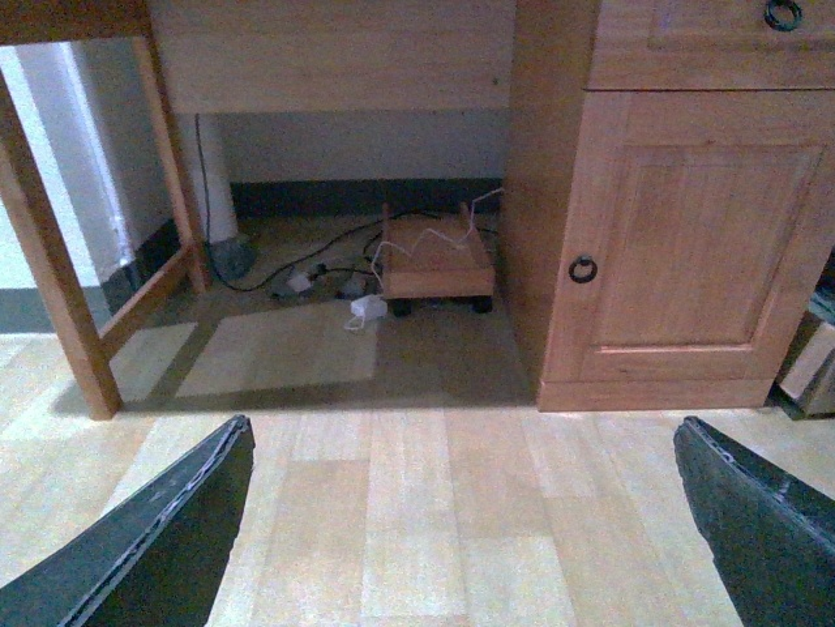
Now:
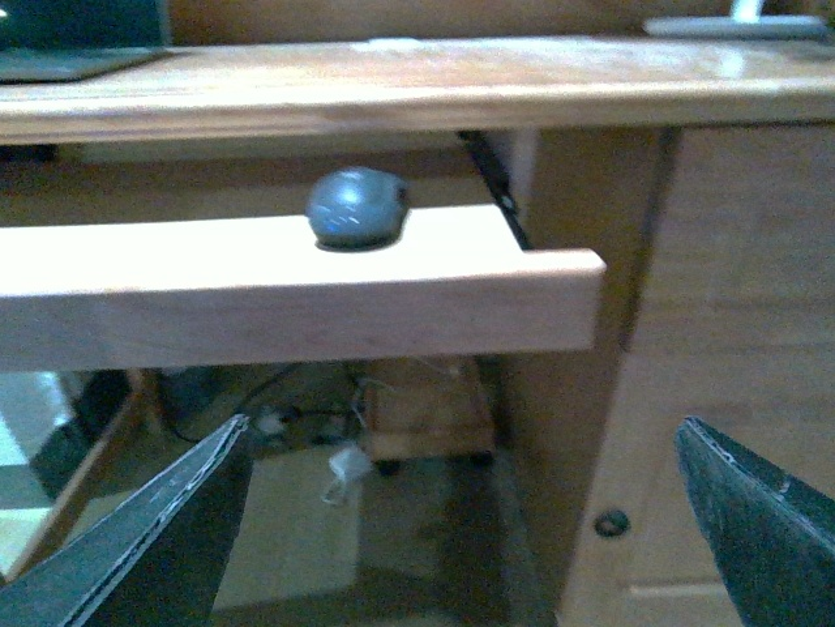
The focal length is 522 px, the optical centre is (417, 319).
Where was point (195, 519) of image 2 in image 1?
on the gripper
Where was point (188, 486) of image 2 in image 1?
on the gripper
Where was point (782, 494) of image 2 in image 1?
on the gripper
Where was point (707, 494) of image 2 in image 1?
on the gripper
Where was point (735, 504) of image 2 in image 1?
on the gripper
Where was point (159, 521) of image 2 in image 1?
on the gripper
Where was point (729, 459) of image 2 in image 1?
on the gripper
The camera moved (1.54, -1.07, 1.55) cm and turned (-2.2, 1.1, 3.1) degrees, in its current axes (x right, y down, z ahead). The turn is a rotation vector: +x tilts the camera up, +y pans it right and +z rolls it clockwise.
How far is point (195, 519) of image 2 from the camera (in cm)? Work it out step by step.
Match in image 1: it moves with the camera, so can't triangulate
Estimated depth ≈ 7.8 cm
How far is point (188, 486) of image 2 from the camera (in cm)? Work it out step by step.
Match in image 1: it moves with the camera, so can't triangulate
Estimated depth ≈ 7.8 cm
